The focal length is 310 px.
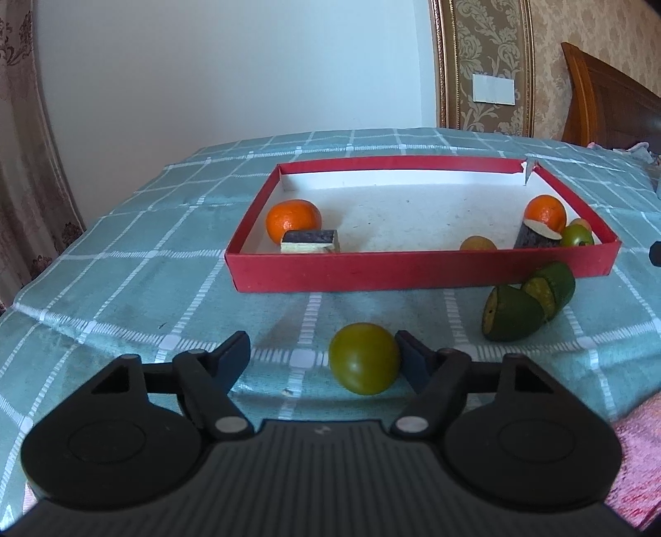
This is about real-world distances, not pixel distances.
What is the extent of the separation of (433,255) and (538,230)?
93 mm

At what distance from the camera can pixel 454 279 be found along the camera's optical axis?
18.8 centimetres

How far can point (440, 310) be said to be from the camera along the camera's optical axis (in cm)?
18.1

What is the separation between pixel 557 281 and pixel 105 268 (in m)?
0.390

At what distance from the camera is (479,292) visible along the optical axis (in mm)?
189

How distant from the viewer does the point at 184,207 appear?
1.200ft

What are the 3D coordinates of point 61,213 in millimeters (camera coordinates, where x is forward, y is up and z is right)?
(757, 165, -884)

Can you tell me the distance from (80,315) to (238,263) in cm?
16.4

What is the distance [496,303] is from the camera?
0.483 feet

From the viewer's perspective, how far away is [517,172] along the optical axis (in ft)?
1.038

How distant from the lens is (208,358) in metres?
0.107

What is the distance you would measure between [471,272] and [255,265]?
0.140 m

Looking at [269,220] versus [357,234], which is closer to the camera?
[269,220]

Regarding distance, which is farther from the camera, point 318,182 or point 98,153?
point 98,153

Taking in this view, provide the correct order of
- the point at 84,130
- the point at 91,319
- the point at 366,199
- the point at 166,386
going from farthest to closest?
the point at 84,130
the point at 366,199
the point at 91,319
the point at 166,386

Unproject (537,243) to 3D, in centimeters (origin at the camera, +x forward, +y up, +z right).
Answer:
(18.0, 1.3, 15.3)

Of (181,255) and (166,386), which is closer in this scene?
(166,386)

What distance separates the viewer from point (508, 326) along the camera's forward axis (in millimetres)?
143

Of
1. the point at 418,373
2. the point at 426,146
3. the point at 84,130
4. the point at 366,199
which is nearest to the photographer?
the point at 418,373

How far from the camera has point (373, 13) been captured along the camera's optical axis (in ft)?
2.166

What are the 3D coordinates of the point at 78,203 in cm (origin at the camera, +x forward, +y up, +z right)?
(80.8, 20.2, -84.6)

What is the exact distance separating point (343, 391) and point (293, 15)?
2.952 feet

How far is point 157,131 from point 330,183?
71.4 cm
